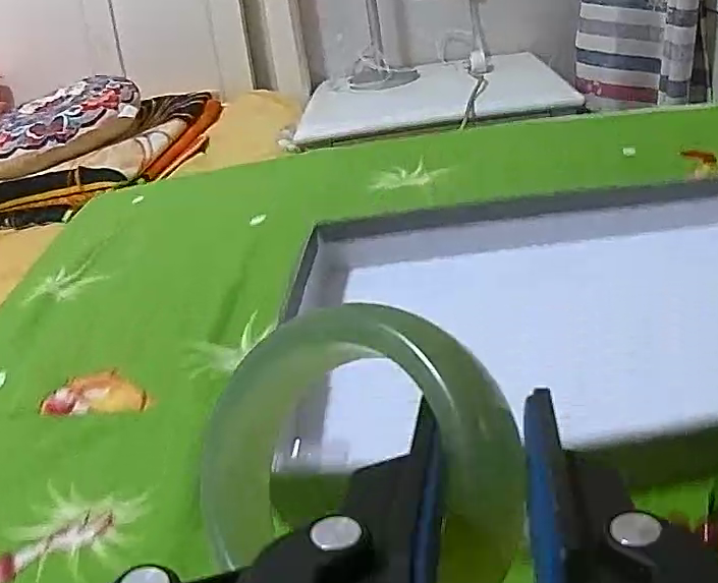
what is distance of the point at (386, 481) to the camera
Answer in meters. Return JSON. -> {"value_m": 0.094}
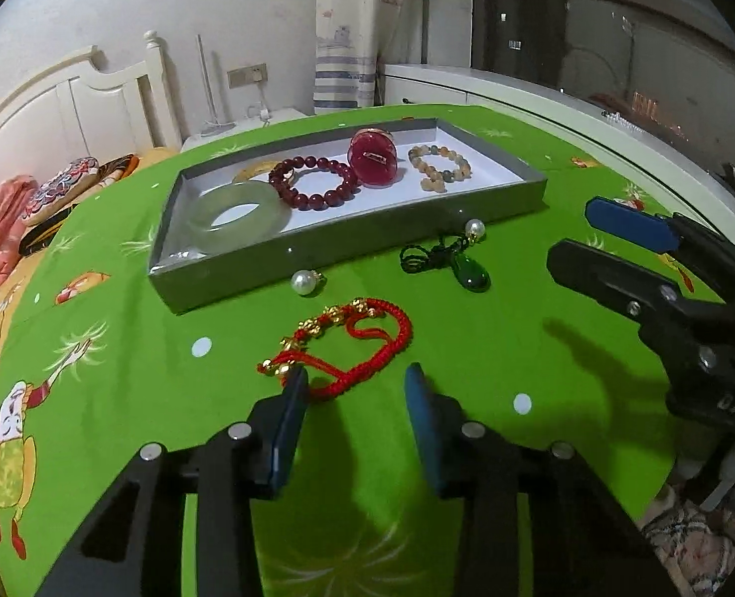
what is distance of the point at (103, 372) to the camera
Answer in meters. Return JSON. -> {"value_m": 0.128}
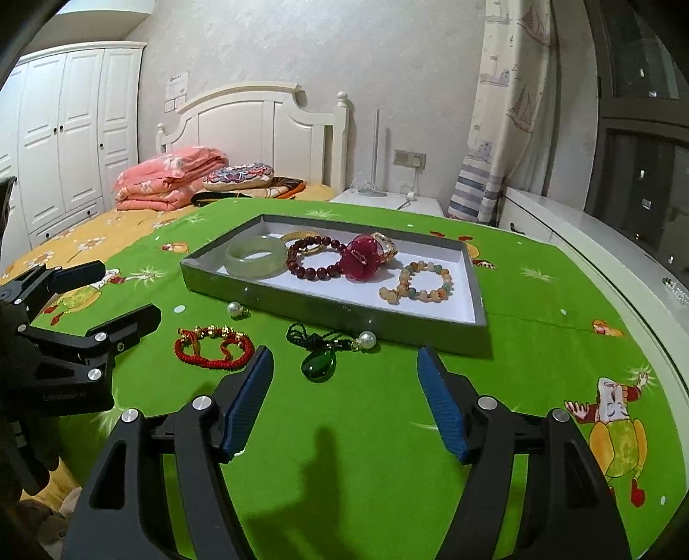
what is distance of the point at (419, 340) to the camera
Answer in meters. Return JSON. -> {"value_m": 0.195}
